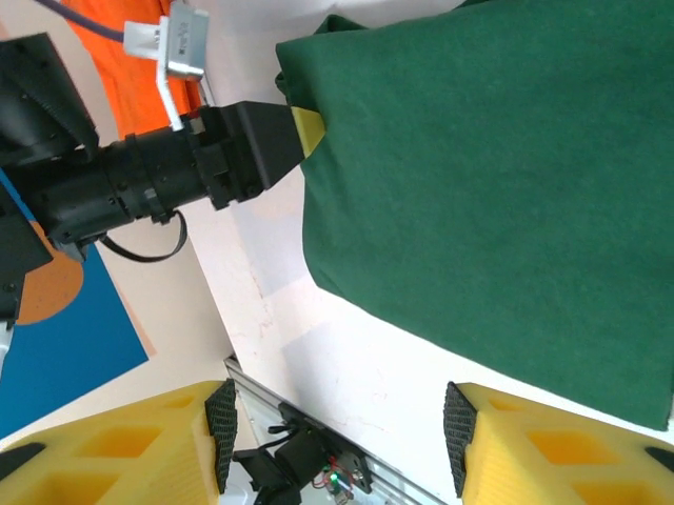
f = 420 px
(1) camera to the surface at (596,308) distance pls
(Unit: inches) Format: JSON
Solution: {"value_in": 8.4}
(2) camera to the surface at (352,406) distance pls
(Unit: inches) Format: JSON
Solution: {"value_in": 19.4}
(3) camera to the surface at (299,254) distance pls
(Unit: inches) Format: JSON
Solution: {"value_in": 17.5}
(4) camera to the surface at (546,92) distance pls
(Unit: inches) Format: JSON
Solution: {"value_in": 7.7}
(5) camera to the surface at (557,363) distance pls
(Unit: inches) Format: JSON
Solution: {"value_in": 9.5}
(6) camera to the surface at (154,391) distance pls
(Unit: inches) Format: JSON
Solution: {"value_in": 29.8}
